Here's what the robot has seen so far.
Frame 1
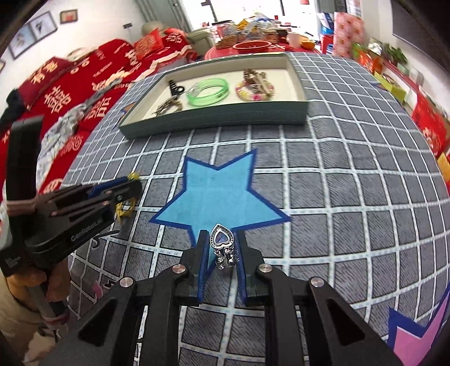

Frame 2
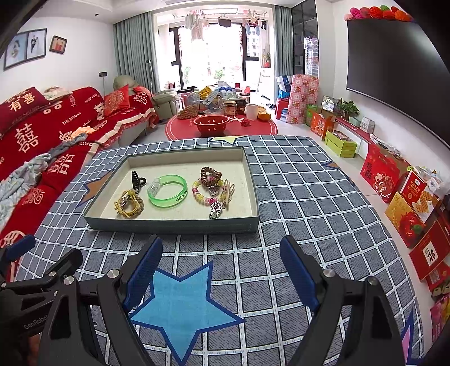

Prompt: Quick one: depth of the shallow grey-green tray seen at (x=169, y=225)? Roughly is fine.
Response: approx. 227 millimeters

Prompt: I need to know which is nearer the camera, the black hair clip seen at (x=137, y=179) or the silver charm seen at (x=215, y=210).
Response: the silver charm

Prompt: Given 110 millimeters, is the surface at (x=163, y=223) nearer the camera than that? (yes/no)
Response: no

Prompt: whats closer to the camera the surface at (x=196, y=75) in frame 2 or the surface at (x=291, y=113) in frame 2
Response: the surface at (x=291, y=113) in frame 2

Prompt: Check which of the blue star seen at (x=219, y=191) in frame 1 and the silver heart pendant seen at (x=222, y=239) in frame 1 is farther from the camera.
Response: the blue star

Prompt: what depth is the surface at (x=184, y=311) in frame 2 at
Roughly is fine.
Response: approx. 158 millimeters

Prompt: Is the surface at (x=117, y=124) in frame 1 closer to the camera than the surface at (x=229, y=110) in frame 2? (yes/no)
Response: yes

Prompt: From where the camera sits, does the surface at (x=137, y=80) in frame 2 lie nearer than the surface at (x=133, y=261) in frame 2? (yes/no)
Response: no

